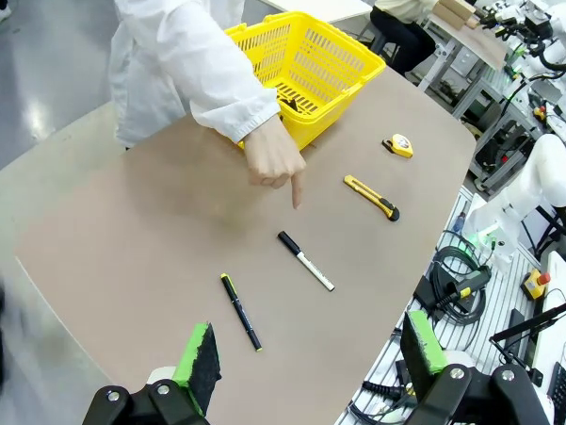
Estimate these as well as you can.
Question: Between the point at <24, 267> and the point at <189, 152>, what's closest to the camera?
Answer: point at <24, 267>

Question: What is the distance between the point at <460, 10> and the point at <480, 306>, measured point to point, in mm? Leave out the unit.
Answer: 1927

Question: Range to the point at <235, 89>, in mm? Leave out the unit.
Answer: 462

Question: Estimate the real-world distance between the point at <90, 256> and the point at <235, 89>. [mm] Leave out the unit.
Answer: 347

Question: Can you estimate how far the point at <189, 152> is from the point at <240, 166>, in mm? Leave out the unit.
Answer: 106

